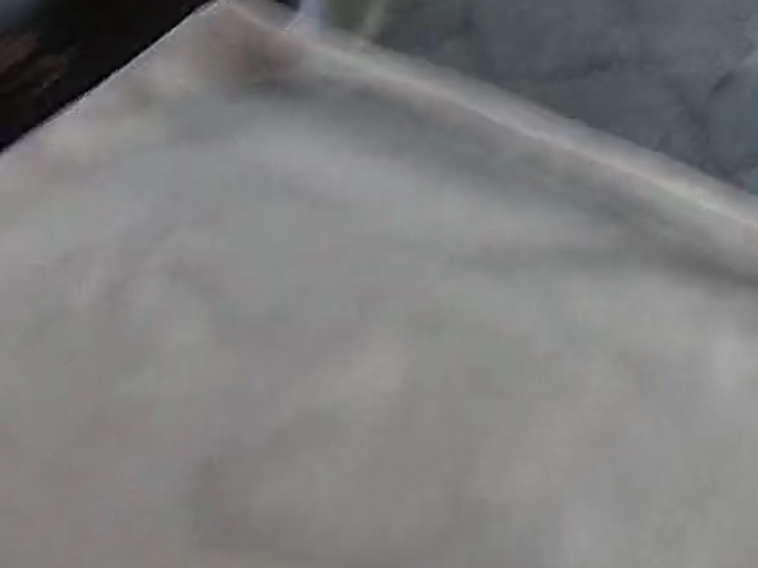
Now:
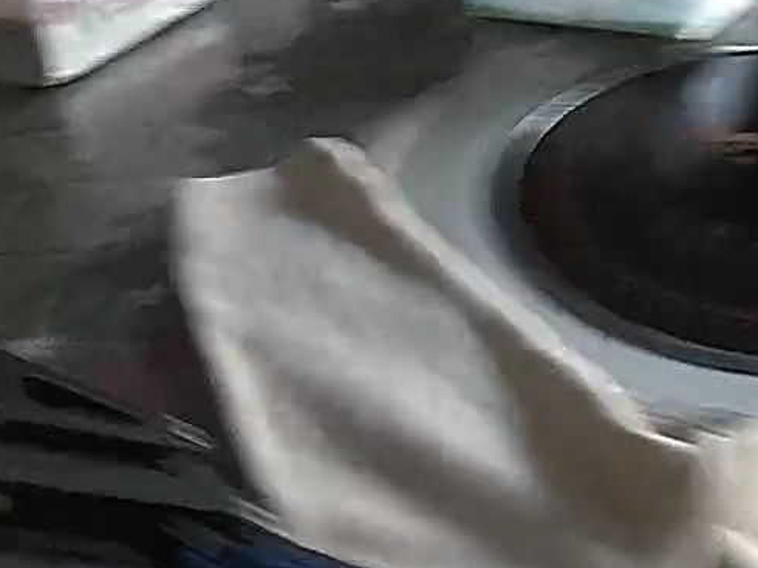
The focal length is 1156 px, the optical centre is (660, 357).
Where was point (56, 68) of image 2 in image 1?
out of view
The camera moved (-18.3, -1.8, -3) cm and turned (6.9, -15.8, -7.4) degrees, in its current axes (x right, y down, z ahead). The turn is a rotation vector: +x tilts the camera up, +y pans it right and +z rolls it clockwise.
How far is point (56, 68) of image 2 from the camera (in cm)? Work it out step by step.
Same point in image 1: out of view, so can't triangulate
Depth ≈ 50.9 cm
